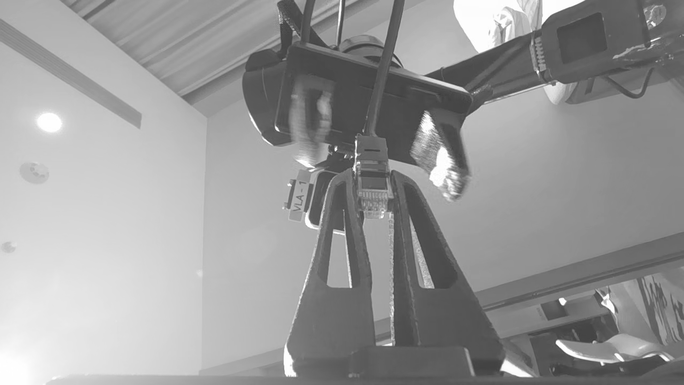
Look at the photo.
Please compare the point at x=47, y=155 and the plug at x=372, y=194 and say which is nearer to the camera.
It looks like the plug at x=372, y=194 is nearer.
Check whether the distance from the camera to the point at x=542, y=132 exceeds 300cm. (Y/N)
N
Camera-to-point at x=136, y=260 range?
About 203cm.
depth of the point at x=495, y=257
The point at x=495, y=257 sits about 153cm away.
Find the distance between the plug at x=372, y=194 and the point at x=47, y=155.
Around 228cm.
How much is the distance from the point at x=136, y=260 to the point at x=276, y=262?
I get 82cm.
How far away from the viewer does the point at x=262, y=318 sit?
About 200cm from the camera.
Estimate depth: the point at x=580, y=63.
39cm, roughly.
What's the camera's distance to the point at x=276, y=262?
Its depth is about 213cm.
